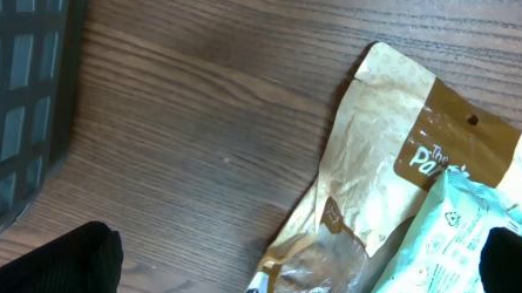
When the shiny crinkled plastic wrapper seen at x=409, y=131 is dragged toward the photo's centre, which side of it trails, left or right?
Answer:
right
Which gripper side, left or right, should face the shiny crinkled plastic wrapper seen at x=409, y=131 for a sideways push, as the camera sees it?
Answer:
right
Are both of these false from the camera's view: 'the teal packet seen at x=428, y=288 is right of the gripper' and 'the gripper is left of the teal packet seen at x=428, y=288'?
Answer:
no
In a left-right flipped copy of this image, is the gripper to the left or right of the teal packet seen at x=428, y=288?
Answer:
right
